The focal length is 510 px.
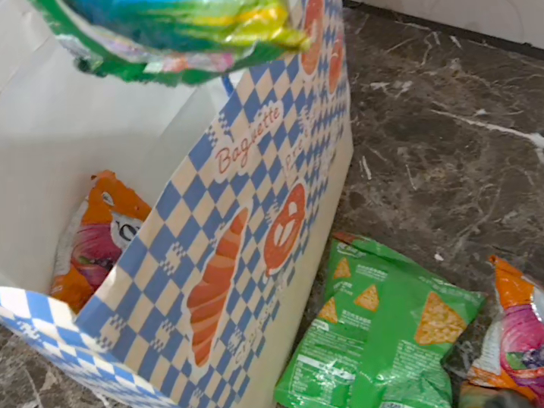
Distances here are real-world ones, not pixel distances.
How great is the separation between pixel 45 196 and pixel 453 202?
34.8 centimetres

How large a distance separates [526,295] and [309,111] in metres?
0.198

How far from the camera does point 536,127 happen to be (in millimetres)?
498

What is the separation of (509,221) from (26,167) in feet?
1.295

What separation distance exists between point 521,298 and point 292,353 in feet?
0.542

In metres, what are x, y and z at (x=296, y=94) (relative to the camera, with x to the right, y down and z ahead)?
(0.012, -0.054, 0.259)

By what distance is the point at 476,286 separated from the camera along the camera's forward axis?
44.0 centimetres

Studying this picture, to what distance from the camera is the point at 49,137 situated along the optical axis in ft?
1.201

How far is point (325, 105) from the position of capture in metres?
0.325

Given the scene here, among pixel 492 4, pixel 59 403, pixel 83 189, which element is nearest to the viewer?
pixel 83 189

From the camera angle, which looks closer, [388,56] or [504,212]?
[504,212]

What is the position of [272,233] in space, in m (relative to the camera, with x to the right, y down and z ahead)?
(-0.001, 0.014, 0.285)

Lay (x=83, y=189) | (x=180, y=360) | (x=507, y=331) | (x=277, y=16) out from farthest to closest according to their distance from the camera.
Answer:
1. (x=83, y=189)
2. (x=507, y=331)
3. (x=180, y=360)
4. (x=277, y=16)

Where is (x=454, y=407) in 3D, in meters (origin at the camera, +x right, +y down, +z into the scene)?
(0.128, 0.133, 0.397)

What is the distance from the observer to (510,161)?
487mm

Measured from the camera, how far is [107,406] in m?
0.441

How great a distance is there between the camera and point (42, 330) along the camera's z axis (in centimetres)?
18.8

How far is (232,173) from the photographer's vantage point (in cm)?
22.1

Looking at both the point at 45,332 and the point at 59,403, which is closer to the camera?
the point at 45,332

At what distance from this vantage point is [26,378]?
463 millimetres

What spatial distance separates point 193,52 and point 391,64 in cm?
49.5

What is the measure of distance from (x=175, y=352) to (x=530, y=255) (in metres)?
0.338
